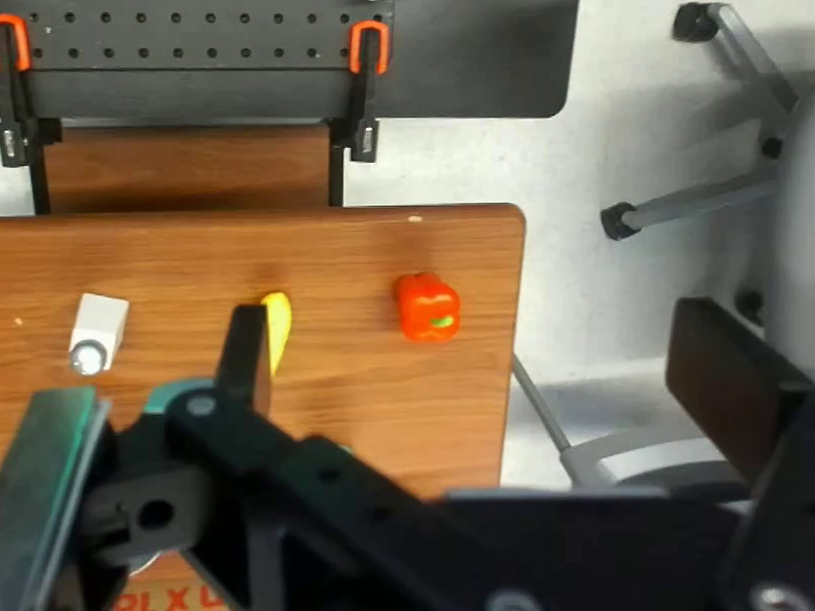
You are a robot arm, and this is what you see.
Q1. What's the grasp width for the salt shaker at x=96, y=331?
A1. 0.035 m

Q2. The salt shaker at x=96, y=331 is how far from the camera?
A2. 0.518 m

